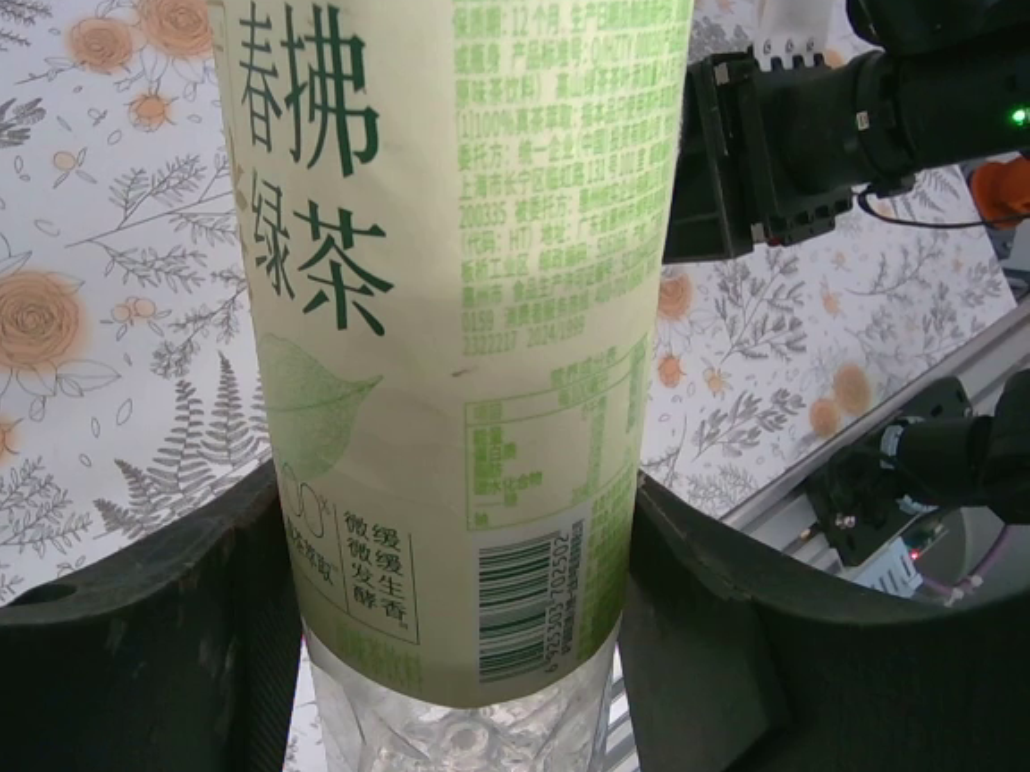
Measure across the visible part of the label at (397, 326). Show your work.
Actual size ≈ 4.9 cm
Opposite edges: (254, 326), (651, 326)
Size in pixels = 651 − 254 = 397 px
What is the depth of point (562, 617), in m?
0.097
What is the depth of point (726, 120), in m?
0.346
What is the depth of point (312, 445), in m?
0.087
